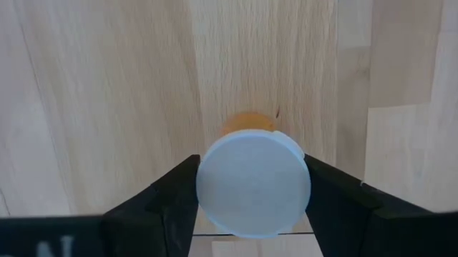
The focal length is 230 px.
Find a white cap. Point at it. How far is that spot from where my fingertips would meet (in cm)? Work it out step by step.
Where the fingertips would meet: pixel (252, 167), depth ≈ 10.9 cm
White cap: pixel (253, 180), depth ≈ 8.9 cm
Forward = object depth − fingertip depth = 8.9 − 10.9 = -2.0 cm
Right of the fingertips ≈ -0.1 cm
Down from the fingertips ≈ 0.2 cm
Total distance = √(forward² + right² + down²) = √((-2.0)² + (-0.1)² + 0.2²) = 2.0 cm
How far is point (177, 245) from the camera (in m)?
0.07
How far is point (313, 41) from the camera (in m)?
0.14
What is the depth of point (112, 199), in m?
0.18
